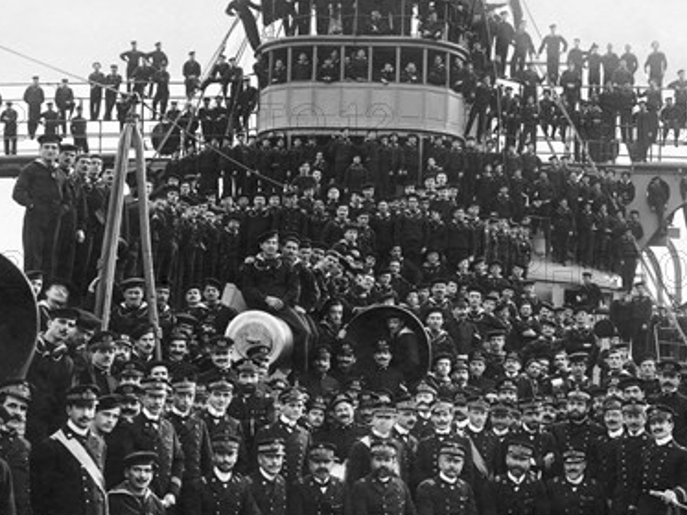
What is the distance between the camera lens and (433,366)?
48.3 feet

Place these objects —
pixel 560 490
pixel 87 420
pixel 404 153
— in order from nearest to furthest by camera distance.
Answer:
1. pixel 87 420
2. pixel 560 490
3. pixel 404 153

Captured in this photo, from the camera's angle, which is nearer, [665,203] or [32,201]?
[32,201]

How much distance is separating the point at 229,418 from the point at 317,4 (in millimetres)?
18248

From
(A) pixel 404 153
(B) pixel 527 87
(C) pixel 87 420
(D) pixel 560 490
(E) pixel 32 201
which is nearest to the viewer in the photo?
(C) pixel 87 420

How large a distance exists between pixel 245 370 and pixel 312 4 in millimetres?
16844

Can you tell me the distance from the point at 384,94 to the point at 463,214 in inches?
346

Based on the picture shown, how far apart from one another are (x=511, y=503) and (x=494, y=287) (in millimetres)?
9062

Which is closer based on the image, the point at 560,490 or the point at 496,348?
the point at 560,490

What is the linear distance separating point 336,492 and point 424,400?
2110 mm

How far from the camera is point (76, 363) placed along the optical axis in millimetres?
10380

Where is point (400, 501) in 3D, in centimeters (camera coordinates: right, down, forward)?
(40, 172, 1014)

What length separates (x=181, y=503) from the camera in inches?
384

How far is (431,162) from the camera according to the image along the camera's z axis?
953 inches

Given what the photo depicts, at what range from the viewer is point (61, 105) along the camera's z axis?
31220mm

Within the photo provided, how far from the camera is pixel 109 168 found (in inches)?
1213

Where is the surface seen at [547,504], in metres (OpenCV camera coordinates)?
(1.50, 1.82, 10.57)

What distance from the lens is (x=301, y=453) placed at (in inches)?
425

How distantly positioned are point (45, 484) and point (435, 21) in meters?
20.7

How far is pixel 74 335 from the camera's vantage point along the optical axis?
1090cm

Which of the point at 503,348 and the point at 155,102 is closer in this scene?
the point at 503,348

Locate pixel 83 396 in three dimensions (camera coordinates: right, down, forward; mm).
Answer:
(-1630, 872, 8958)

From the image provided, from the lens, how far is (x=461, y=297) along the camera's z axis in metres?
18.0
